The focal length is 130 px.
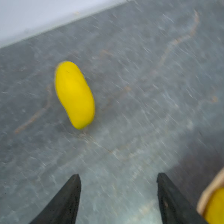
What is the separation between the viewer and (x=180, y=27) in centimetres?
29.9

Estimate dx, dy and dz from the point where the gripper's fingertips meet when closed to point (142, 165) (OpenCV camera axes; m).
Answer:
(0.055, 0.042, 0.136)

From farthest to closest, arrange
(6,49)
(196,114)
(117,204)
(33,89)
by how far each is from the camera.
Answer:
(6,49), (33,89), (196,114), (117,204)

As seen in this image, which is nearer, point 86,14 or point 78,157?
point 78,157

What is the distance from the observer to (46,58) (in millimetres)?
289

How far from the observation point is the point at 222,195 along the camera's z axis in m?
0.170

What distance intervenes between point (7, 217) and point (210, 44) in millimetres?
517

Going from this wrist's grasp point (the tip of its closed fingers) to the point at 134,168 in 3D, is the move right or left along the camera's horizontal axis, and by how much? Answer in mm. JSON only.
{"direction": "right", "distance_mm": 39}

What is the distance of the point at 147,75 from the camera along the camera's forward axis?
0.272 metres

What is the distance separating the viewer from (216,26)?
0.977ft

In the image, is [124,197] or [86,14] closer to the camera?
[124,197]

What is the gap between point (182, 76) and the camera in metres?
0.269

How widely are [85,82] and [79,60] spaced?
0.240ft

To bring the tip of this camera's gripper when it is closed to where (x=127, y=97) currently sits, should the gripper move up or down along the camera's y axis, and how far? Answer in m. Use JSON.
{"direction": "up", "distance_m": 0.078}

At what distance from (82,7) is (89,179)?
367mm

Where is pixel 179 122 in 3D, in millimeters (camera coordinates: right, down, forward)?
(135, 19, 247)

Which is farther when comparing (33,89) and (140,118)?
(33,89)

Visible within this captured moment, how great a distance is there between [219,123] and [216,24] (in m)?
0.237

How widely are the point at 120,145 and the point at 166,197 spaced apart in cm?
16.5

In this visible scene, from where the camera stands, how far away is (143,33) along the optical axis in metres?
0.298

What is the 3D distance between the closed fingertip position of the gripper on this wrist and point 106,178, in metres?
0.147

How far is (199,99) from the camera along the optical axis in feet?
0.841

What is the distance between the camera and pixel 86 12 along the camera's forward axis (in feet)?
1.040

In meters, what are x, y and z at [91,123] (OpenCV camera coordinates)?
(-0.040, 0.021, 0.251)

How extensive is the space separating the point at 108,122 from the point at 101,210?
0.142 m

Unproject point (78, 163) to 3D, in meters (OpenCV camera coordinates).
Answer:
(-0.062, 0.088, 0.235)

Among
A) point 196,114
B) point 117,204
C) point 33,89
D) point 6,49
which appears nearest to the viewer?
point 117,204
